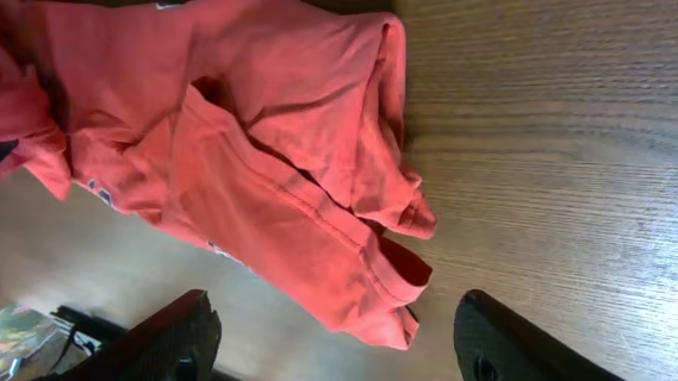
How far should I advance the hand so its fingertips are level with the red cloth near <228, 100> (meters)? 0.160 m.
Give the lateral move that would center the gripper on the red cloth near <228, 100>. (Unit: meters) Left by 0.063 m.
How far up or down in the gripper frame must the TCP shift to be aligned with the red cloth near <228, 100> (meters)? Up by 0.037 m.
